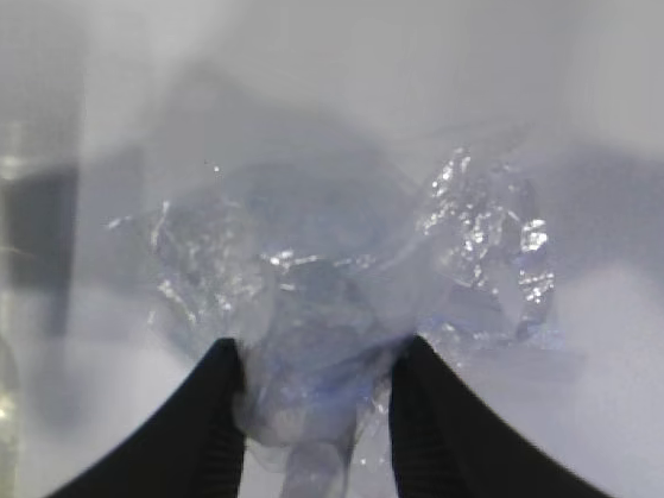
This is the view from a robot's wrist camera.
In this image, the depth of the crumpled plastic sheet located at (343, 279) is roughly 12.9 centimetres.
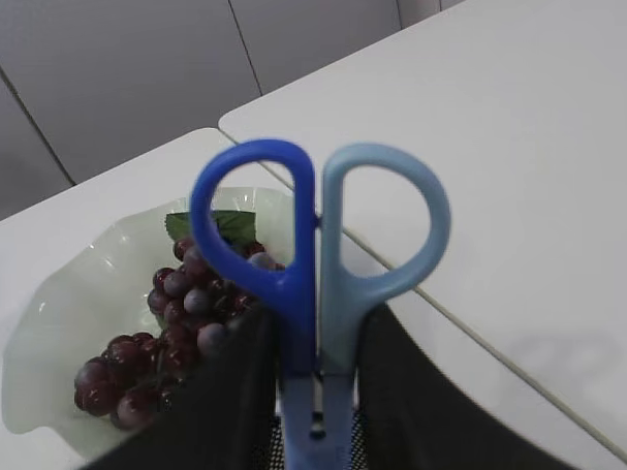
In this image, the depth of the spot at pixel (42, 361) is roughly 33.2 centimetres.
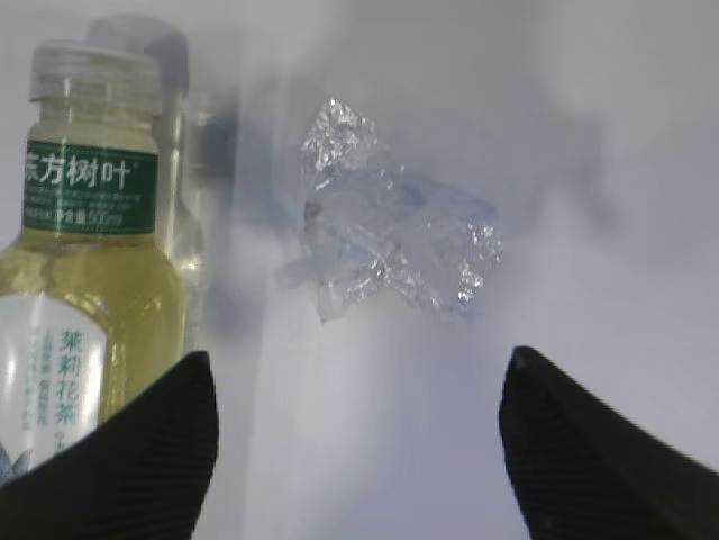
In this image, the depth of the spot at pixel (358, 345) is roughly 22.9 centimetres.
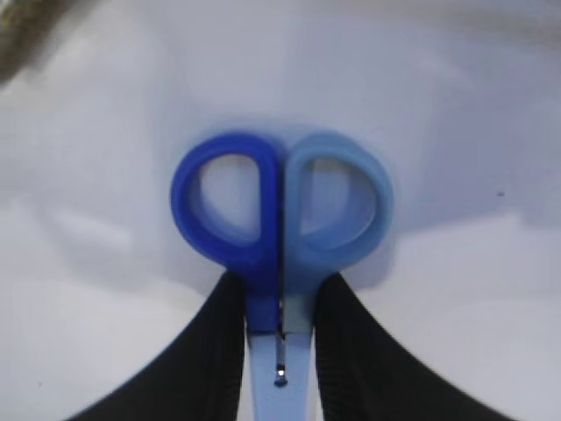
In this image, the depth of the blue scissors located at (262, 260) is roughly 10.9 centimetres.
